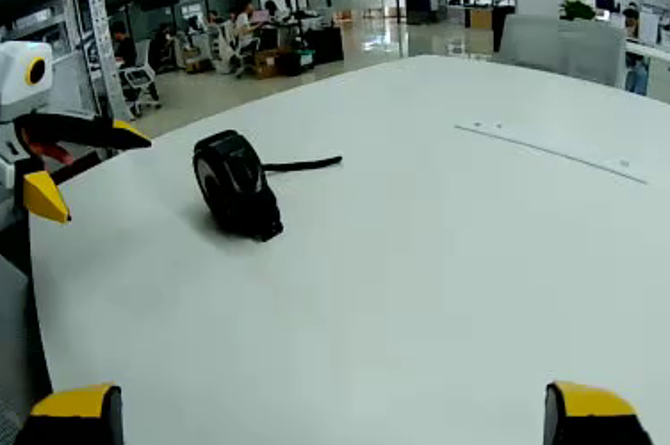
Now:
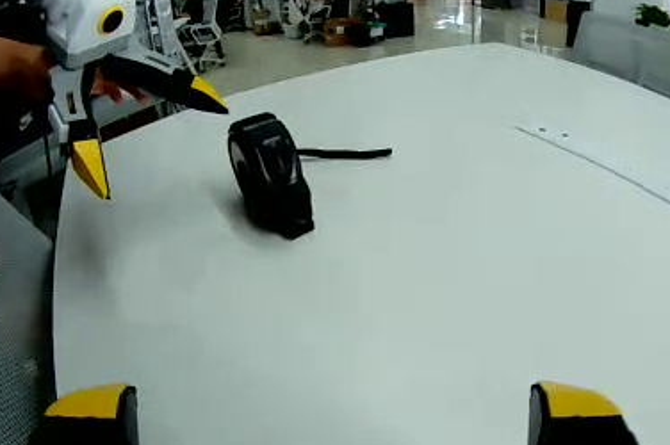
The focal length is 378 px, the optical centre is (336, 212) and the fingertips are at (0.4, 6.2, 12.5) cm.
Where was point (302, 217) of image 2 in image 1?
[273, 220]
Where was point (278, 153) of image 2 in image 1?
[245, 163]
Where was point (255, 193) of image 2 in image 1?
[224, 203]
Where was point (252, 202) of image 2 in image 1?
[221, 212]
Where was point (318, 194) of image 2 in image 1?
[282, 201]
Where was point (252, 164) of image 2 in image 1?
[221, 176]
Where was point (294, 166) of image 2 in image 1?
[260, 174]
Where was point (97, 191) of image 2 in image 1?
[55, 216]
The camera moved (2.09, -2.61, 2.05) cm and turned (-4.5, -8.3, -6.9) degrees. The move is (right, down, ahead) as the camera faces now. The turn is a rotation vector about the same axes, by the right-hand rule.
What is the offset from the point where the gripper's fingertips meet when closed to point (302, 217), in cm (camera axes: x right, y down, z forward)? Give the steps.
Match in image 1: (273, 220)
Lens distortion: small
With the camera's turn undone = (273, 220) rotated by (4.5, 8.3, 6.9) degrees = (329, 186)
Disparity in y = 186 − 217 = -31 px
Pixels from centre = 186 − 212 = -26 px
Depth = (focal length × move down − pixels from centre × move ahead) ÷ disparity = (378 × (-2.61) − (-26) × 2.05) ÷ (-31) = (-986.58 − (-53.3)) ÷ (-31) = -933.28 ÷ (-31) = 30.1 cm
Right of the camera = (x − centre x) × depth ÷ focal length = (302 − 336) × 30.1 ÷ 378 = -2.7 cm
Down from the camera = (y − centre y) × depth ÷ focal length = (217 − 212) × 30.1 ÷ 378 = 0.4 cm
Offset = (right, down, depth) − fingertips = (-2.7, 0.4, 30.1) − (0.4, 6.2, 12.5) = (-3.1, -5.8, 17.6) cm
If I closed now, would that point be between the fingertips? no
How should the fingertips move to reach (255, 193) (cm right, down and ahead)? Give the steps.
Match in image 1: (224, 203)
Lens distortion: small
With the camera's turn undone = (224, 203) rotated by (4.5, 8.3, 6.9) degrees = (284, 164)
Disparity in x = 284 − 255 = 29 px
Pixels from centre = 284 − 336 = -52 px
Depth = (focal length × move right − pixels from centre × move ahead) ÷ disparity = (378 × 2.09 − (-52) × 2.05) ÷ 29 = (790.02 − (-106.6)) ÷ 29 = 896.62 ÷ 29 = 30.9 cm
Right of the camera = (x − centre x) × depth ÷ focal length = (255 − 336) × 30.9 ÷ 378 = -6.6 cm
Down from the camera = (y − centre y) × depth ÷ focal length = (193 − 212) × 30.9 ÷ 378 = -1.6 cm
Offset = (right, down, depth) − fingertips = (-6.6, -1.6, 30.9) − (0.4, 6.2, 12.5) = (-7.0, -7.8, 18.4) cm
If I closed now, would that point be between the fingertips? no
